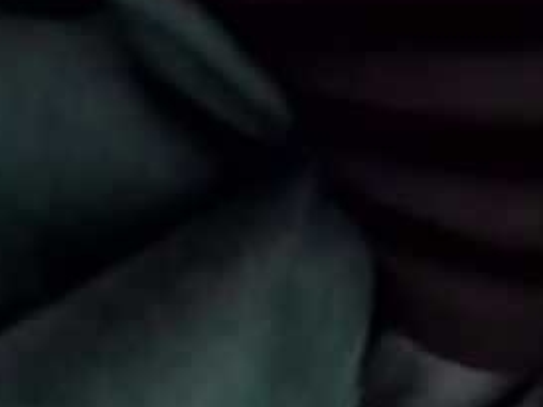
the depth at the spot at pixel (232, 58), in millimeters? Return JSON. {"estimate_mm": 69}
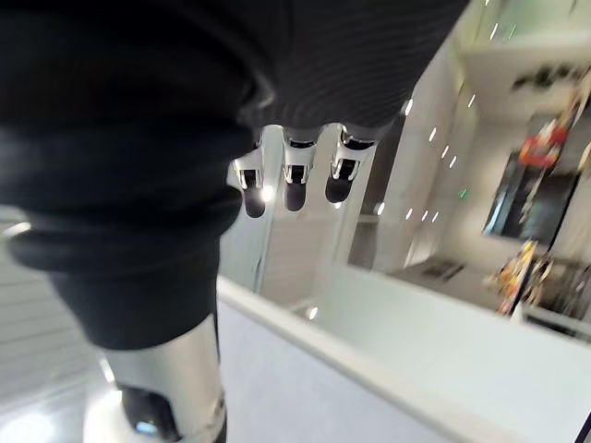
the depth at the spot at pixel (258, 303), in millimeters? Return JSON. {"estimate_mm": 819}
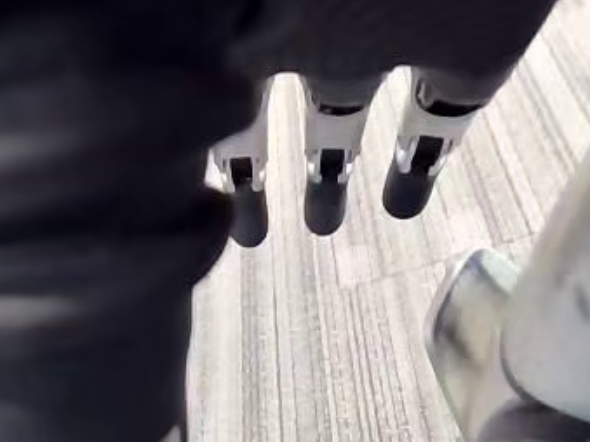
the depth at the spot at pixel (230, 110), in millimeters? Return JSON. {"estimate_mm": 56}
